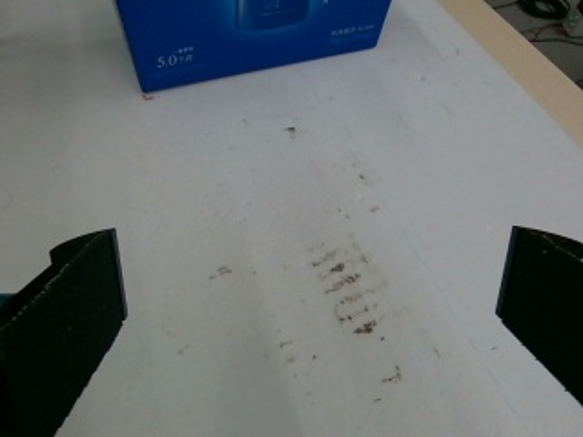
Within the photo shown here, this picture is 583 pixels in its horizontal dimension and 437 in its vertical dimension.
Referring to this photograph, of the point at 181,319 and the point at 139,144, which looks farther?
the point at 139,144

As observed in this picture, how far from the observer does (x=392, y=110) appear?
0.367m

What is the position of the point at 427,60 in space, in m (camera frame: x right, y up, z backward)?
(0.137, 0.160, -0.408)

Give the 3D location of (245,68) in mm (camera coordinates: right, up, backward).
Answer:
(-44, 141, -368)

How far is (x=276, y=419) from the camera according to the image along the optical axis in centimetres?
22.8

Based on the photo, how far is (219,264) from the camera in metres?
0.273

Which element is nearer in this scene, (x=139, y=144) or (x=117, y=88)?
(x=139, y=144)

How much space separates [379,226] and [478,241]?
0.074 metres

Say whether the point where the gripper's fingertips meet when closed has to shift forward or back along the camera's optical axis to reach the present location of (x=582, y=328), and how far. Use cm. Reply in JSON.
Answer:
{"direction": "back", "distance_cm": 3.8}

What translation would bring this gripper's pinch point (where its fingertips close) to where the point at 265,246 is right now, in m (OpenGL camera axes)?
(-0.021, -0.012, -0.171)

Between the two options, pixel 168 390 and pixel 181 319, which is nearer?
pixel 168 390

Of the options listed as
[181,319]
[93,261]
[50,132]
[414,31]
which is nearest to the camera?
[93,261]

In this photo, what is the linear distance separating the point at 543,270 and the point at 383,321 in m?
0.191

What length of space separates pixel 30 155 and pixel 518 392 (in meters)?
0.390

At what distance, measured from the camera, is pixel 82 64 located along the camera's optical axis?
36.5 centimetres

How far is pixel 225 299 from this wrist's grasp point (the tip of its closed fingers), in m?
0.162

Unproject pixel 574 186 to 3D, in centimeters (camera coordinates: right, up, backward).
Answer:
(23.3, 2.6, -34.0)

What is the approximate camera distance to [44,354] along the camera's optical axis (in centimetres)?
6.4

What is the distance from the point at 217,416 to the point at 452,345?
0.154m

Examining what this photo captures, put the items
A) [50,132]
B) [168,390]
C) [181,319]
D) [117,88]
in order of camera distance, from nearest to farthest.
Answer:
[168,390] < [181,319] < [50,132] < [117,88]

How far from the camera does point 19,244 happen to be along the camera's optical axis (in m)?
0.267

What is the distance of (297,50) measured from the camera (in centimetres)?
37.6

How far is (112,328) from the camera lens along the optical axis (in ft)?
0.282

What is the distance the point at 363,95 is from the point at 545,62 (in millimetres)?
207

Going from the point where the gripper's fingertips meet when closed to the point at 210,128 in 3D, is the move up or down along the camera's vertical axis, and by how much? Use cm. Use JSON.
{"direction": "up", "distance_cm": 8.6}

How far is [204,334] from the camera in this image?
0.249 metres

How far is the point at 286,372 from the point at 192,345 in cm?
6.1
